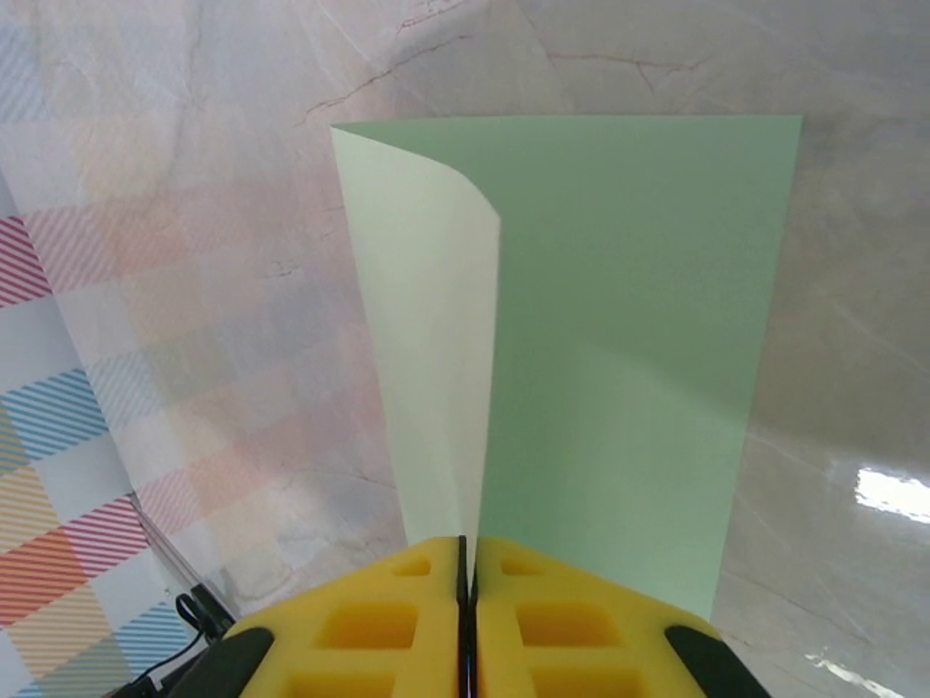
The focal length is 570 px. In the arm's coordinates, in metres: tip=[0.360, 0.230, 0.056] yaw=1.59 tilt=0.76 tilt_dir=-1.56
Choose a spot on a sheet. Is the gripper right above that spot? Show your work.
Sheet: pixel (625, 335)
Where the gripper would land: (604, 451)
Offset right in the image ≈ 0.002 m
Offset up in the image ≈ 0.027 m
Image right, in the arm's axes = (cos(yaw), sin(yaw)) = (cos(1.59), sin(1.59)) = (-0.019, 1.000)
Image up, in the arm's axes = (-sin(yaw), cos(yaw)) = (-1.000, -0.019)
Move = offset right · image right + offset up · image up = 0.002 · (-0.019, 1.000) + 0.027 · (-1.000, -0.019) = (-0.027, 0.001) m
Goal = tip + move = (0.360, 0.230) + (-0.027, 0.001) = (0.333, 0.231) m
Length of the move = √((-0.027)² + 0.001²) = 0.027 m
Lined up (within 0.02 m)? 0.027 ≥ 0.02, so no
